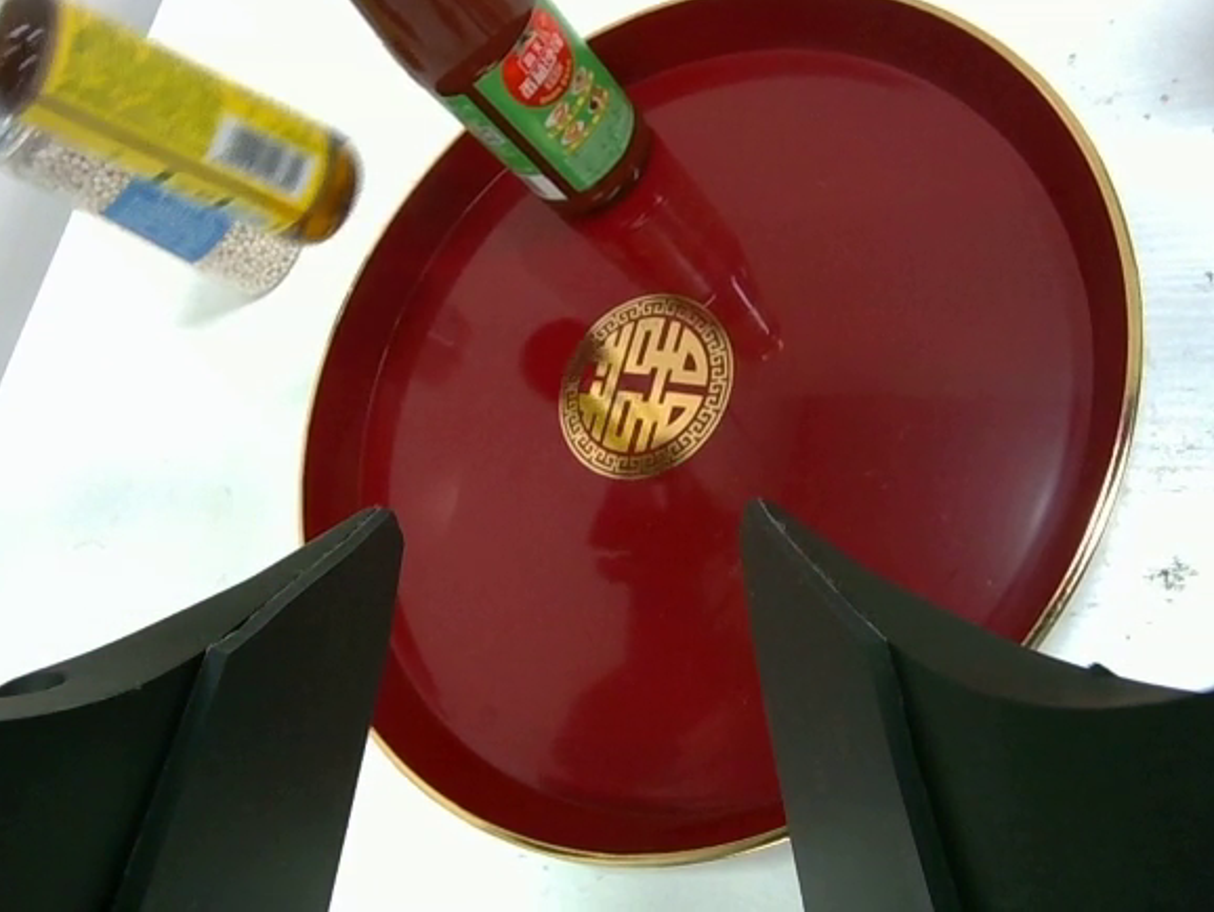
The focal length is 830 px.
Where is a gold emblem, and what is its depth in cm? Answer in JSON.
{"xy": [645, 387], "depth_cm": 29.6}
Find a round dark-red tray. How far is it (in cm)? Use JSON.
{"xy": [851, 312], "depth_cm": 26.3}
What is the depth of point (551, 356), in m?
0.33
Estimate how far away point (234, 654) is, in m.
0.08
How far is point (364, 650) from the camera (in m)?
0.13
